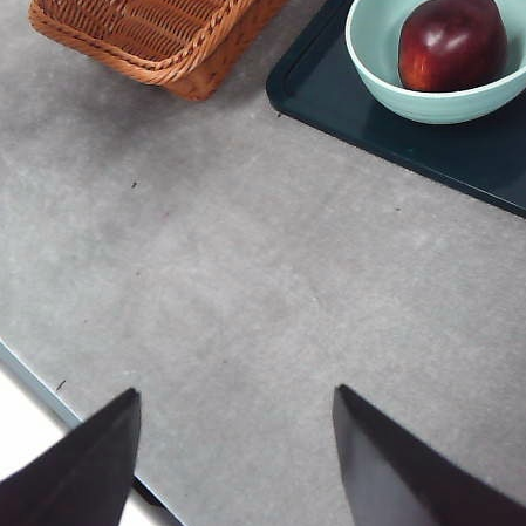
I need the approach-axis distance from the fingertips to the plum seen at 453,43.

21.9 cm from the fingertips.

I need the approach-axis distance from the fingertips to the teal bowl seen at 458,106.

19.9 cm from the fingertips.

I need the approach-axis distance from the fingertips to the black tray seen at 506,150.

22.2 cm from the fingertips.

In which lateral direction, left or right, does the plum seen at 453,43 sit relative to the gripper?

Right, judging by the image.

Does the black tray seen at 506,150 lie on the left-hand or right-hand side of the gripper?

Right, judging by the image.

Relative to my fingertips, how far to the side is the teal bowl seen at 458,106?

12.2 cm to the right, roughly.

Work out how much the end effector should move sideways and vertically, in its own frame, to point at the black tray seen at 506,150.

You'd move 16.4 cm to the right and 2.8 cm up.

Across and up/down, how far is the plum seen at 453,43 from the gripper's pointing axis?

To line the gripper up with the plum seen at 453,43 in its own frame, it should move 12.2 cm to the right and 8.6 cm up.

